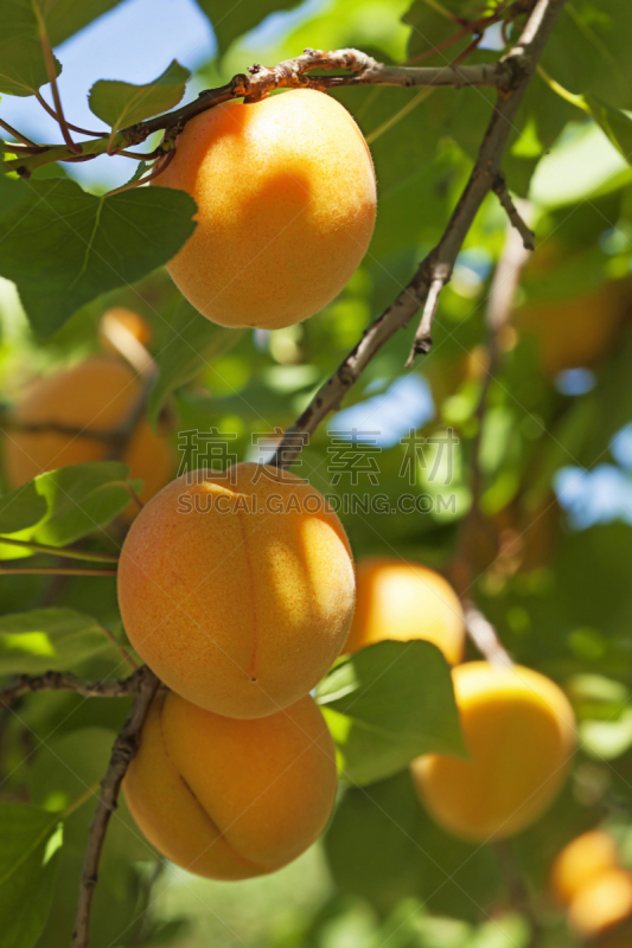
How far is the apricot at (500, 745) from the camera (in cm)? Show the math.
Opposite edges: (530, 668), (457, 836)
True size ≈ 4.9 cm
Size in pixels = √((530 - 457)² + (836 - 668)²) = 183 px
Focal length ≈ 2010 px
Depth = focal length × true size / size in pixels = 2010 × 4.9 / 183 = 53.8 cm
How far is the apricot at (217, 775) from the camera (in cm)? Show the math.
Opposite edges: (123, 783), (337, 783)
True size ≈ 4.6 cm
Size in pixels = 337 - 123 = 214 px
Depth = focal length × true size / size in pixels = 2010 × 4.6 / 214 = 43.2 cm
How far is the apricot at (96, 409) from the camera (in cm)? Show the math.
Opposite edges: (4, 447), (172, 447)
True size ≈ 5.5 cm
Size in pixels = 172 - 4 = 168 px
Depth = focal length × true size / size in pixels = 2010 × 5.5 / 168 = 65.8 cm
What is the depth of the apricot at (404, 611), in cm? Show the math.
Opposite edges: (353, 616), (465, 628)
True size ≈ 3.0 cm
Size in pixels = √((465 - 353)² + (628 - 616)²) = 113 px
Depth = focal length × true size / size in pixels = 2010 × 3.0 / 113 = 53.4 cm
